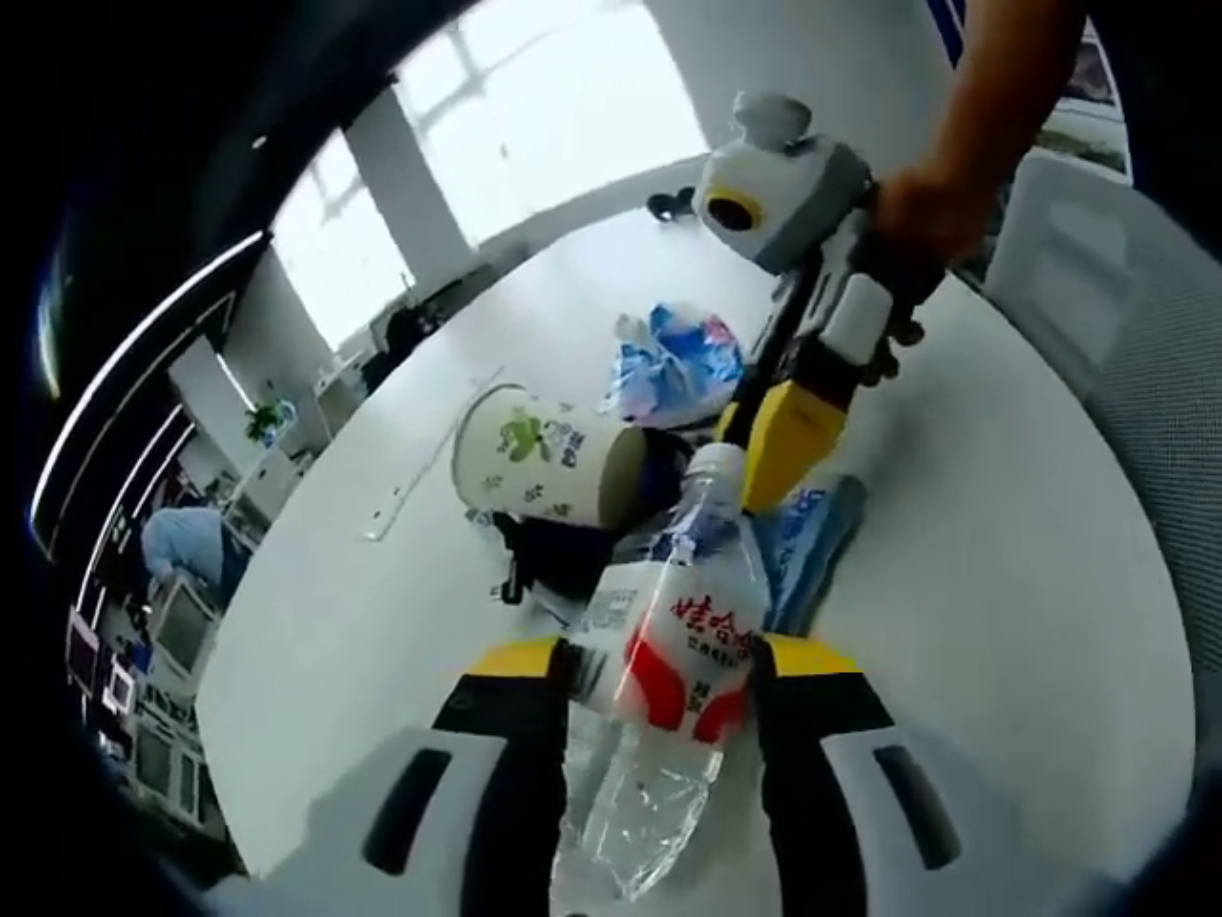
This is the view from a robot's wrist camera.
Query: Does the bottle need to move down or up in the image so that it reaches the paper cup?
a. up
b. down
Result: a.
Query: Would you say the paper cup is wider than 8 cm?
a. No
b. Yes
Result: a.
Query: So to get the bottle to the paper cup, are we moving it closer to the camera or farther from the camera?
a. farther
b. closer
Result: a.
